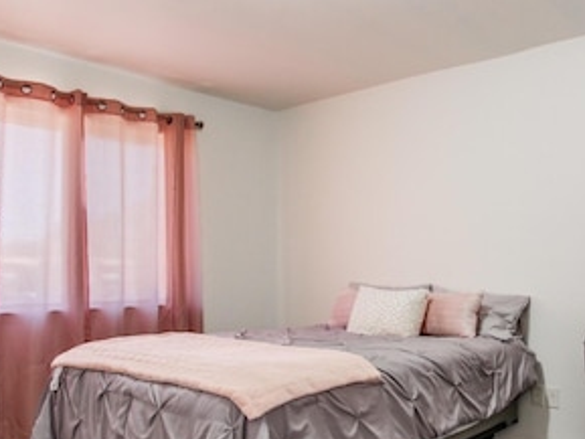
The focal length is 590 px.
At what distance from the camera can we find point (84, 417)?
290 centimetres

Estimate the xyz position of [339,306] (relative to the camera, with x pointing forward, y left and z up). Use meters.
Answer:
(4.26, -0.35, -0.63)

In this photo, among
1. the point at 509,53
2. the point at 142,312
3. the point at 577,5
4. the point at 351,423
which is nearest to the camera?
the point at 351,423

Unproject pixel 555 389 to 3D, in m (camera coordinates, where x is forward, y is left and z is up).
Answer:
(3.30, -1.60, -1.04)

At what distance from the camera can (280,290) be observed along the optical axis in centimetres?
535

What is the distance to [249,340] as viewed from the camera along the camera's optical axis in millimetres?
3355

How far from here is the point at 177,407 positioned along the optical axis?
233 centimetres

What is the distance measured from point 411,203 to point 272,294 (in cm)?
167

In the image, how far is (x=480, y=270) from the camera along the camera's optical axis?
3.78 metres

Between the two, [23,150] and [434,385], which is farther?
[23,150]

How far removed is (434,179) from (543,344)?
1391 millimetres

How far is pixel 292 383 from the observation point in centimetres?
219

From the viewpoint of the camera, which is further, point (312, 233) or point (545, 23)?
point (312, 233)

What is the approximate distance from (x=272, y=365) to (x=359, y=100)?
9.28 feet

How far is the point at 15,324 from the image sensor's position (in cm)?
394

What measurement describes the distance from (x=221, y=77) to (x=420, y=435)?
298 cm

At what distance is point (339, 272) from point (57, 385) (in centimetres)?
227

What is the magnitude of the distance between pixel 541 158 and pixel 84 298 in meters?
3.03

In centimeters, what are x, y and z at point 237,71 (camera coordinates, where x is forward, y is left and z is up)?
(440, 32, 100)

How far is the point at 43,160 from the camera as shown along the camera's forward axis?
163 inches

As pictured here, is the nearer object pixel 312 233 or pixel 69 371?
pixel 69 371

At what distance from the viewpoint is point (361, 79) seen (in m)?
4.45

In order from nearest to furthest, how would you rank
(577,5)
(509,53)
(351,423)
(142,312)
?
1. (351,423)
2. (577,5)
3. (509,53)
4. (142,312)
